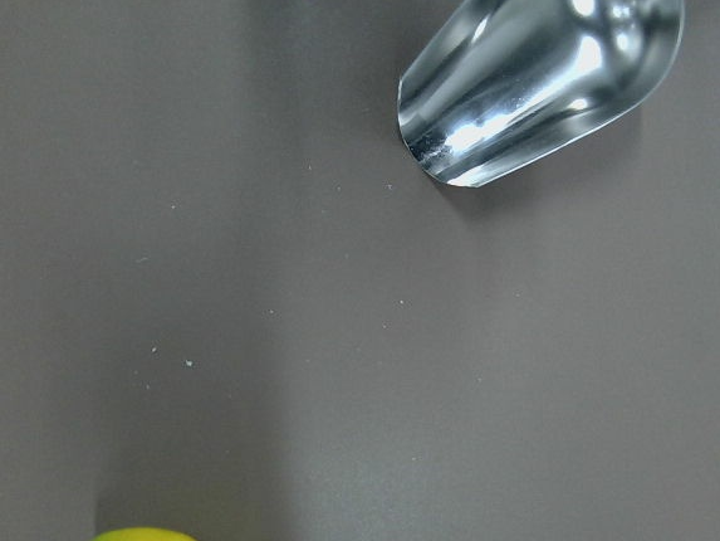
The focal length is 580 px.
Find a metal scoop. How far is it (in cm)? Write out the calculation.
Location: (520, 76)
Endpoints: (398, 91), (651, 91)
Size in the image = 651 - 398 = 253 px
Physical size ≈ 12.6 cm
Depth = focal length * physical size / size in the image = 580 * 12.6 / 253 = 28.9 cm
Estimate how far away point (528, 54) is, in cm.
29.7
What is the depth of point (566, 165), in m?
0.324
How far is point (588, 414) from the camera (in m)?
0.331
